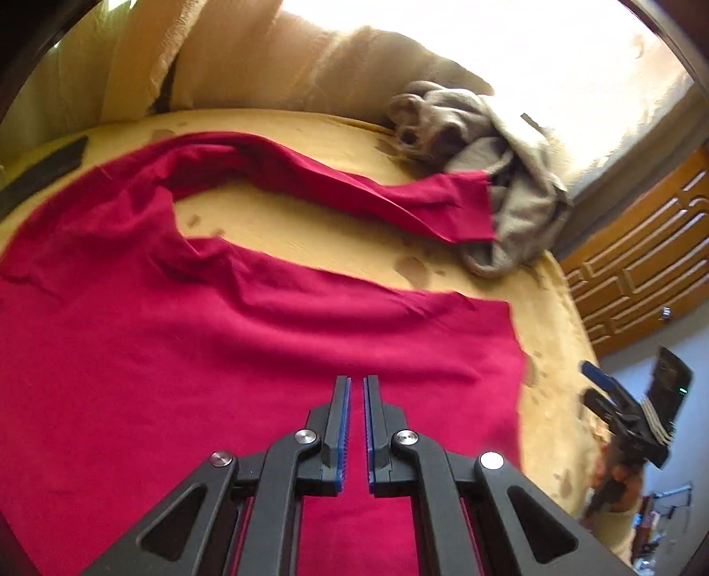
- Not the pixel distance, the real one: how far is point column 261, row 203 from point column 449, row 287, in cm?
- ~19.4 cm
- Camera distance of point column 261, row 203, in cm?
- ~21.3 cm
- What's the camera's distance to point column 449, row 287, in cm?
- ~26.3 cm
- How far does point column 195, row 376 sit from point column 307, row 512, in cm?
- ~10.5 cm
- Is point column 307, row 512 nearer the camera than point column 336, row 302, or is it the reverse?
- Point column 307, row 512
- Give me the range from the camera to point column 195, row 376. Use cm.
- ~13.8 cm
